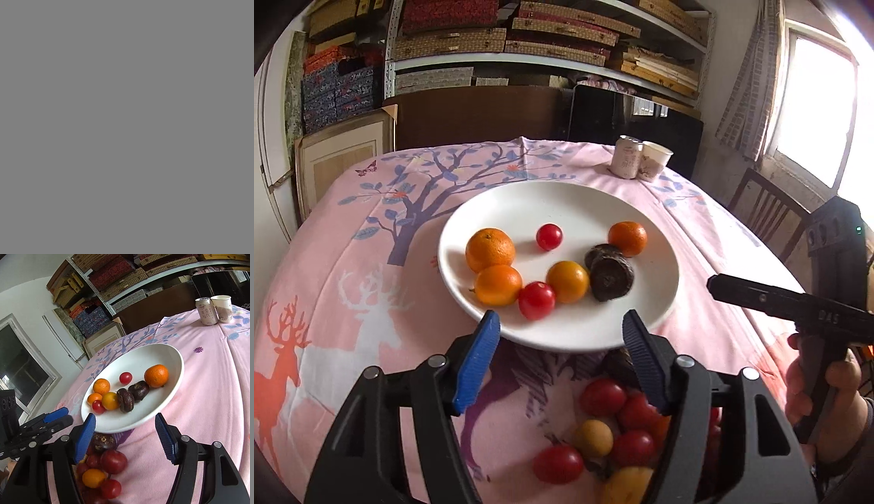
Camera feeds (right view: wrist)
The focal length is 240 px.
Q1. In the real world, how wide is the red tomato at 536,300 in cm? Number only.
A1. 2.9

Q2. In this image, which is closer: the drink can at 626,156 or the red tomato at 536,300?
A2. red tomato

